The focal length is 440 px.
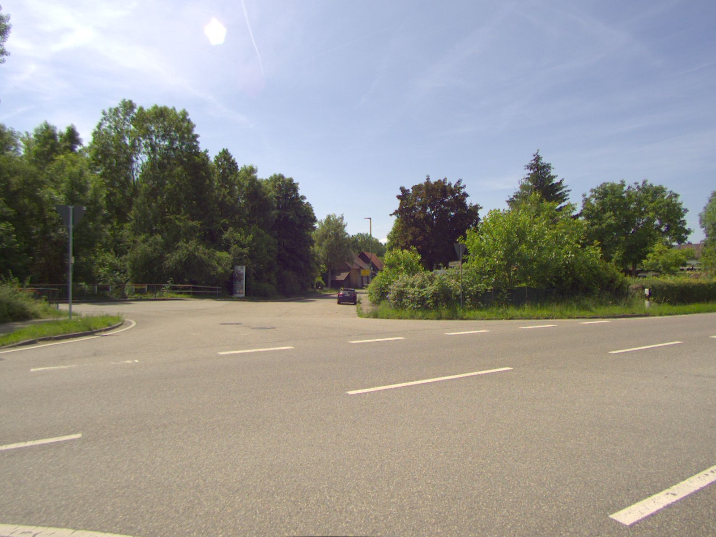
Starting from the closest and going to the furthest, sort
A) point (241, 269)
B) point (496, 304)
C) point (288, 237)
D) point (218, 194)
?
point (496, 304)
point (241, 269)
point (218, 194)
point (288, 237)

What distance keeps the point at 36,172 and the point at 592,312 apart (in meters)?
36.0

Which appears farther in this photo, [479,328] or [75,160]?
[75,160]

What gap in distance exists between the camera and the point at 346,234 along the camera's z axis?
78.9 meters

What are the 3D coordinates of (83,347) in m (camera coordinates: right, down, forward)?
(-5.41, 1.48, 8.37)

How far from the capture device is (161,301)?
1097 inches

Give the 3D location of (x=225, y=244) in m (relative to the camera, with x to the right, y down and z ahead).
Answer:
(-13.27, -2.34, 43.29)

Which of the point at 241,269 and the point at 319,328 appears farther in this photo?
the point at 241,269

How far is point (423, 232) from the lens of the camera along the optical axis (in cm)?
4738

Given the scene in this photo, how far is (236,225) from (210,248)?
5.98 m

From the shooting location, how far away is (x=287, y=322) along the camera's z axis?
46.1 ft

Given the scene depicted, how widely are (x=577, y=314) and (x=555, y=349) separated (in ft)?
30.8

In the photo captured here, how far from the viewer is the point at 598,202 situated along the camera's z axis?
6738 centimetres

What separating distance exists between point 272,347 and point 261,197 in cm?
4318

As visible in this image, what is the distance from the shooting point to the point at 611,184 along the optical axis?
68.6 m

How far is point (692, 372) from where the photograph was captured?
6912mm

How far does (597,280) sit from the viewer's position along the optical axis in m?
21.8

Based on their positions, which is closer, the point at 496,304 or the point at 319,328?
the point at 319,328

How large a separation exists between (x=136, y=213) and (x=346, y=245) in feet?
142

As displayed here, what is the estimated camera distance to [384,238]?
79128 millimetres

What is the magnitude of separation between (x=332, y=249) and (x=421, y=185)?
3305 centimetres

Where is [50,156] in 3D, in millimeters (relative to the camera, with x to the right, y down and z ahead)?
(-27685, -9703, 38191)

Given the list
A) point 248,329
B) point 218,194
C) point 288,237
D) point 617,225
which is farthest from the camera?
point 617,225
